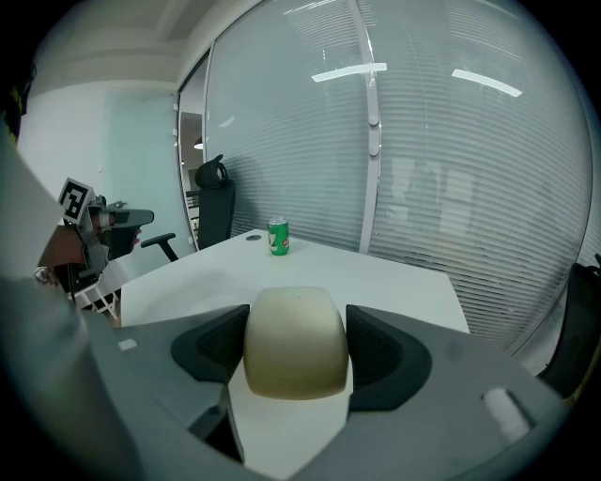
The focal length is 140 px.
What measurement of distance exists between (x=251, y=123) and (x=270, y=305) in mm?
821

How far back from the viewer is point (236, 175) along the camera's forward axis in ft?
2.459

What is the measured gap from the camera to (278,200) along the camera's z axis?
2.117ft

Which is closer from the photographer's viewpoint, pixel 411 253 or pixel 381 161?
pixel 381 161

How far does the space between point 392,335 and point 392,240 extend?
18.72 inches

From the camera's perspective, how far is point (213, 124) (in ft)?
2.355

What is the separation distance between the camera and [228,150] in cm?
72.0

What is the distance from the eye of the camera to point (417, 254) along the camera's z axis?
396 millimetres

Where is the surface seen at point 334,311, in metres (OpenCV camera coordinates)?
(0.021, 0.043, 0.077)

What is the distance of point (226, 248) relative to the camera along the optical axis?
0.500 metres

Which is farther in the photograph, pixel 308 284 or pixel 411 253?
pixel 411 253

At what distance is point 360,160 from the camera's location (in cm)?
40.7

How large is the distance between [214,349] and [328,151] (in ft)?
1.826

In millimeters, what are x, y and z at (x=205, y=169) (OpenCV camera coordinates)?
(-550, -399, 687)

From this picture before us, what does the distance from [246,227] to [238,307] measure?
32.44 inches

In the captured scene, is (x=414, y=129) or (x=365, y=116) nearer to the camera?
(x=414, y=129)

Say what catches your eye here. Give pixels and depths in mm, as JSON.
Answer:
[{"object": "bun", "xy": [296, 344], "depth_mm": 60}]

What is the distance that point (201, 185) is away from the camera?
0.768 meters
